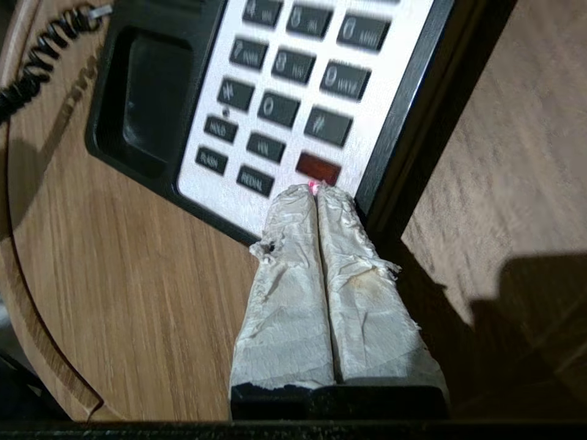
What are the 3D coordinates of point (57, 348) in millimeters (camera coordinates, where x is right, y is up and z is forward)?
(-143, -78, 231)

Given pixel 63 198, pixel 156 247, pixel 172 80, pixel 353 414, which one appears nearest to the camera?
pixel 353 414

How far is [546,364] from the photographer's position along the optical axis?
12.4cm

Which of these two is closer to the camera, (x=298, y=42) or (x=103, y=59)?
(x=298, y=42)

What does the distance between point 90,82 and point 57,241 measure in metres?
0.101

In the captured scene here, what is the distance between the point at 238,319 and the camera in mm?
177

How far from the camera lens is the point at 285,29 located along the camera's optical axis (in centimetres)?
13.4

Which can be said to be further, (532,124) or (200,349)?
(200,349)

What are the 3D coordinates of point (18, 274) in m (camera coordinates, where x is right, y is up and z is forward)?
(-0.184, -0.036, 0.254)

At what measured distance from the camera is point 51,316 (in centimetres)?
23.6

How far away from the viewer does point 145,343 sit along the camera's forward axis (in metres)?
0.200

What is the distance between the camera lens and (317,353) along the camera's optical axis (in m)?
0.074

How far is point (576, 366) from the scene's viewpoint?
0.394 ft

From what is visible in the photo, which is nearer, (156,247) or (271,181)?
(271,181)

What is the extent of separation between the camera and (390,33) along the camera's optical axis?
0.117 m

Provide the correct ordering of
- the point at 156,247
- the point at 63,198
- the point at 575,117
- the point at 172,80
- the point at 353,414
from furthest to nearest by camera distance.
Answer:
the point at 63,198
the point at 156,247
the point at 172,80
the point at 575,117
the point at 353,414

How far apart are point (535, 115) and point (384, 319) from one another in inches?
3.88

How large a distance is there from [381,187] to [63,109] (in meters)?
0.226

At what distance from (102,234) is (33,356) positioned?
0.088 metres

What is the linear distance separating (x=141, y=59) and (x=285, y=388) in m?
0.165

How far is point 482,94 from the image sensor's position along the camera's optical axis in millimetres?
141

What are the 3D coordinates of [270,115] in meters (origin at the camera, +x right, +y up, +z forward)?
(-0.008, 0.036, 0.137)
